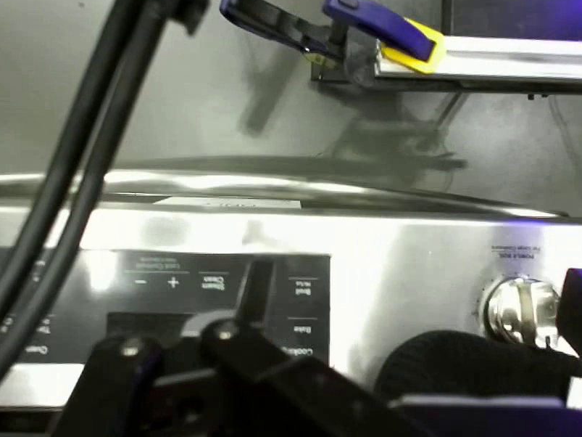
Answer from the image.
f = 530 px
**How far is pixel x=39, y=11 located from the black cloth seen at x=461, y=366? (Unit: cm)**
about 122.5cm

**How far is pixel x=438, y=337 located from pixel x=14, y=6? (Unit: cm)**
about 123.5cm

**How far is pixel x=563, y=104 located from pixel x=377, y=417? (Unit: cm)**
about 135.7cm

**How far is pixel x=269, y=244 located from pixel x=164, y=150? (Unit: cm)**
about 91.3cm

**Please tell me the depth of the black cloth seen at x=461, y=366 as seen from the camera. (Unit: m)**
about 0.317m

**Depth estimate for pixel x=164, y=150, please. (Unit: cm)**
about 123.4cm

